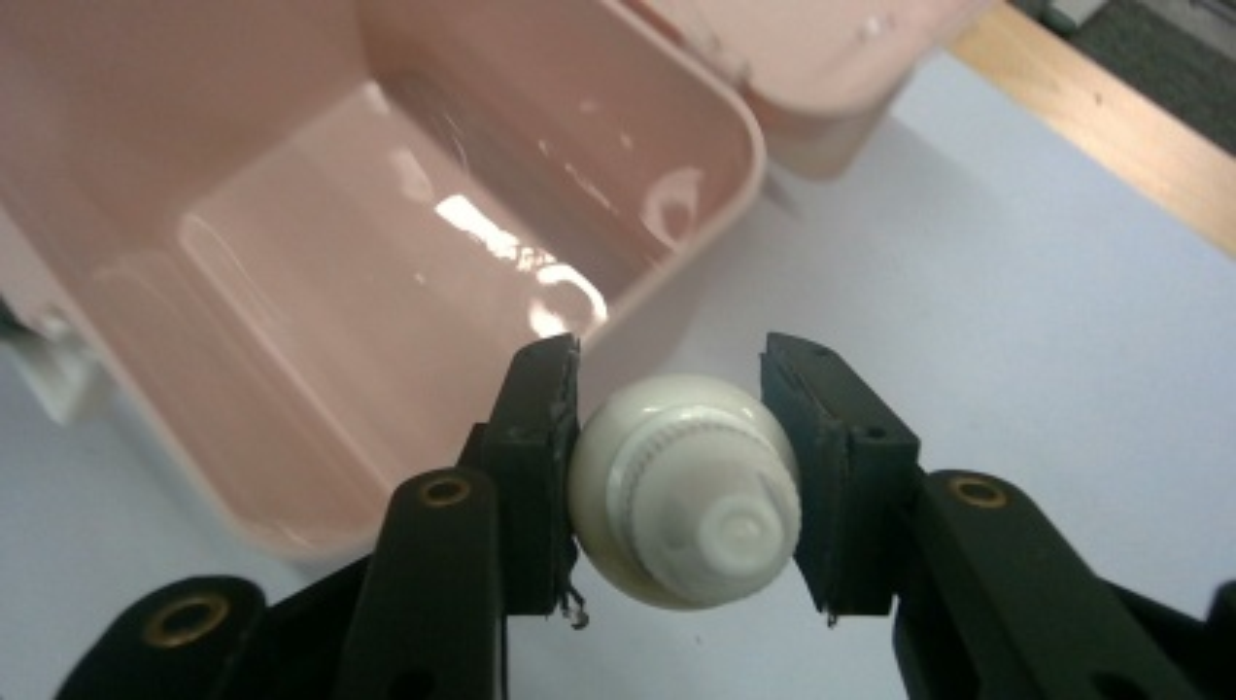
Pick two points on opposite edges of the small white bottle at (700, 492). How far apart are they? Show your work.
Actual size ≈ 2.8 cm
Edges: (569, 492), (797, 492)
Size in pixels = 797 − 569 = 228 px
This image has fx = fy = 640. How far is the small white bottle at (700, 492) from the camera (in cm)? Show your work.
Depth = focal length × actual size ÷ size in pixels = 640 × 2.8 ÷ 228 = 7.9 cm
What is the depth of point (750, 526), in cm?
7.0
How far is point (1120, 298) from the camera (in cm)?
29.3
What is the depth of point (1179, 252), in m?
0.302
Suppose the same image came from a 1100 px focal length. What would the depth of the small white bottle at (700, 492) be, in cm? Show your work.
Depth = focal length × actual size ÷ size in pixels = 1100 × 2.8 ÷ 228 = 13.5 cm
